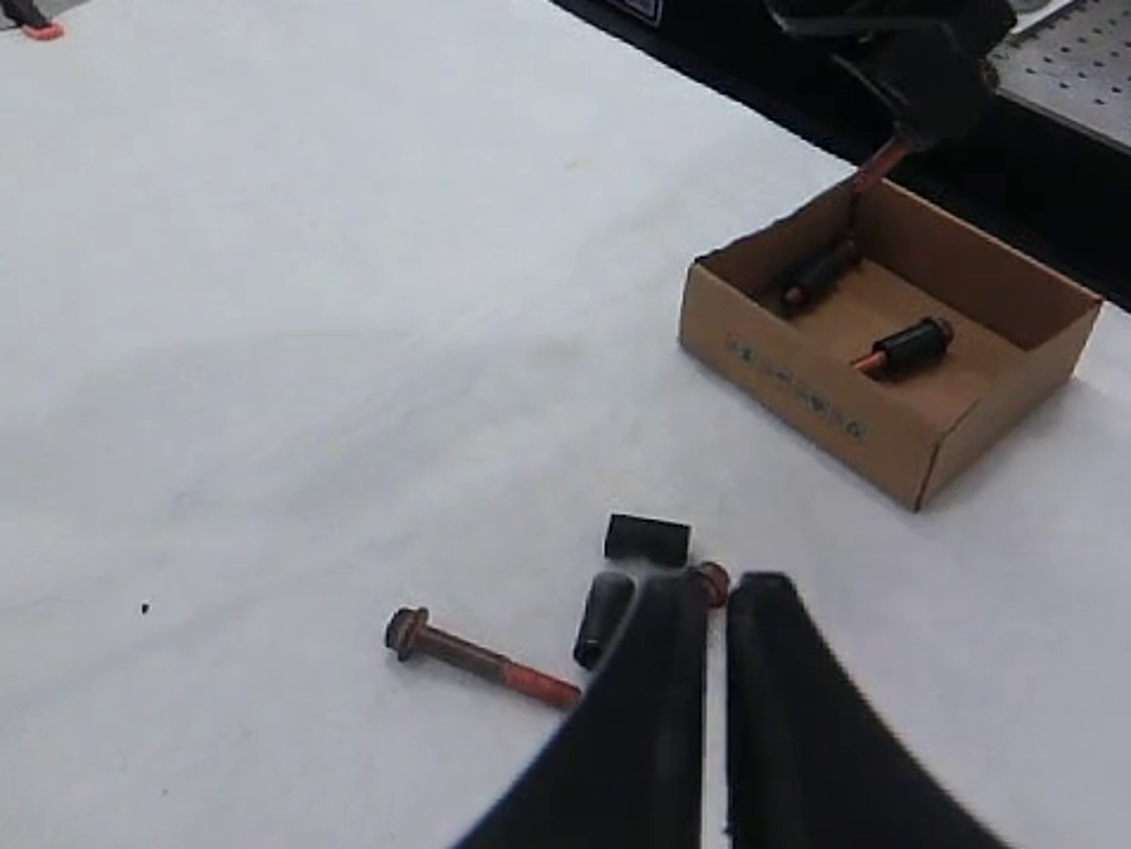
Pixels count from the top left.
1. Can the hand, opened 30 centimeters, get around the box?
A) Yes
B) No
A
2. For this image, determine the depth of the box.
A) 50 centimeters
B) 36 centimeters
A
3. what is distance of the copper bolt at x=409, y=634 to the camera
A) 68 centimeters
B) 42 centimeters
B
